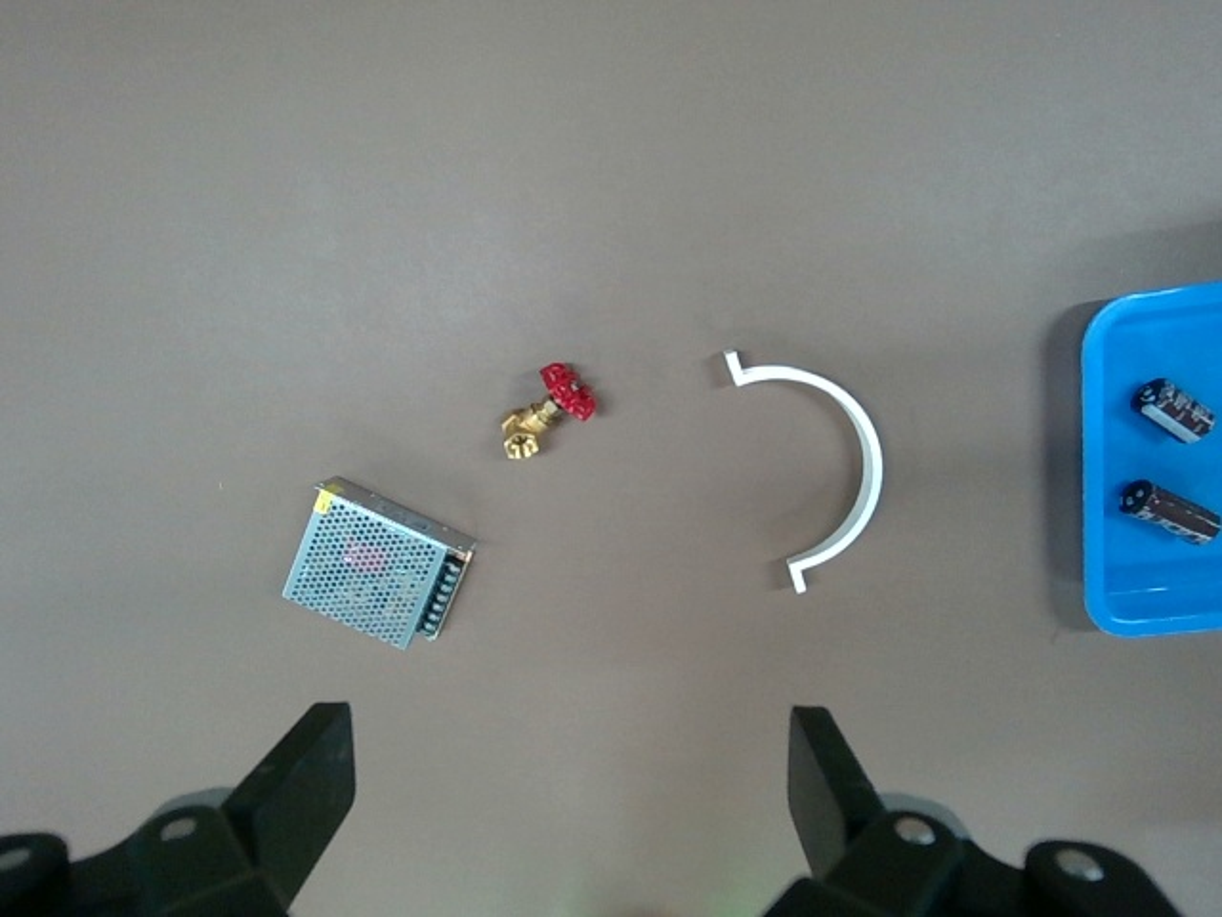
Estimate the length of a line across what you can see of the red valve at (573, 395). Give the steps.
Physical size ≈ 4.8 cm
Edge pixels: (547, 366), (590, 415)
Apparent size = sqrt((590 - 547)^2 + (415 - 366)^2) = 65 px
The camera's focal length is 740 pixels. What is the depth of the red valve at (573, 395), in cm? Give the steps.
Depth = focal length * physical size / apparent size = 740 * 4.8 / 65 = 54.6 cm
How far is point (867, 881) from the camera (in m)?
0.092
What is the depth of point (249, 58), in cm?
54.8
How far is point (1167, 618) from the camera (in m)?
0.576
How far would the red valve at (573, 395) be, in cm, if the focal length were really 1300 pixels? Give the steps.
Depth = focal length * physical size / apparent size = 1300 * 4.8 / 65 = 96.0 cm
